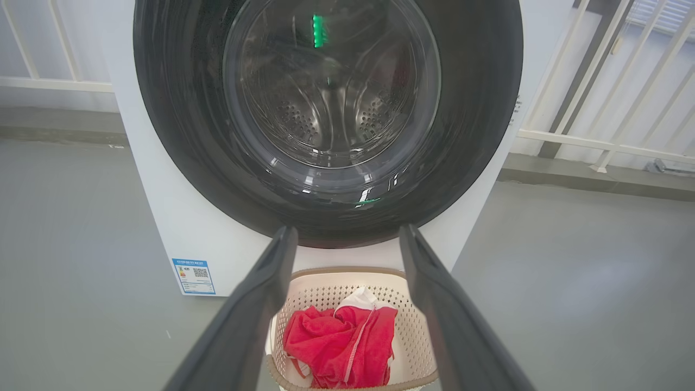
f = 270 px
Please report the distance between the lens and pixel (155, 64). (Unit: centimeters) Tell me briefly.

The distance between the lens and pixel (155, 64) is 29.1 cm.

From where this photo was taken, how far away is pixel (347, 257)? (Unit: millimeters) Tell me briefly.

Along the camera's viewing axis, pixel (347, 257) is 576 mm out.

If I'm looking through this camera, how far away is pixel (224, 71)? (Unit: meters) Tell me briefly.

The depth of pixel (224, 71) is 0.342 m.

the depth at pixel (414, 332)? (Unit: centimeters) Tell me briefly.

Along the camera's viewing axis, pixel (414, 332) is 55.4 cm out.

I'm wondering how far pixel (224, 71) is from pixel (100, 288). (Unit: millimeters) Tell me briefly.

From pixel (100, 288) to pixel (224, 71) it is 561 mm.

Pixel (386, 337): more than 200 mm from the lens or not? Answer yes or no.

yes

